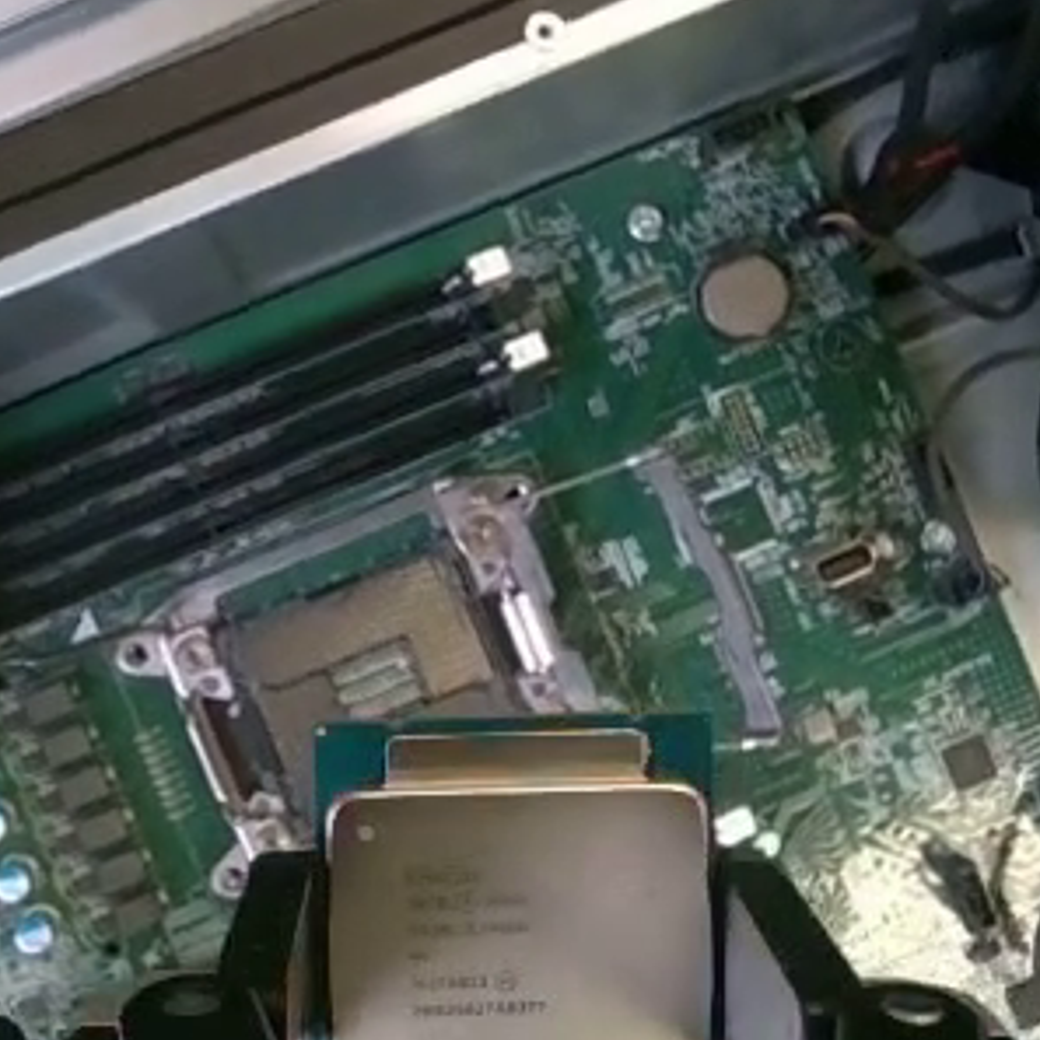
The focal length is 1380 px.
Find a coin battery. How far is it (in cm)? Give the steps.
Pixel: (740, 292)
Edge pixels: (714, 266), (776, 328)
Span in pixels = sqrt((776 - 714)**2 + (328 - 266)**2) = 88 px
Actual span ~ 2.0 cm
Distance from the camera = focal length * actual span / span in pixels = 1380 * 2.0 / 88 = 31.4 cm
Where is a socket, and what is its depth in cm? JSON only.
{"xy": [351, 646], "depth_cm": 31.5}
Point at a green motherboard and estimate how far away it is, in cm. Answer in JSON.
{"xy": [803, 495], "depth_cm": 32.7}
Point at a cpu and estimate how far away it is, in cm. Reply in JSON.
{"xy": [512, 940], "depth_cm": 13.7}
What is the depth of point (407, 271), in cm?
32.3
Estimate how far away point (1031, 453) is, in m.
0.342
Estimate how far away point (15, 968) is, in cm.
31.8
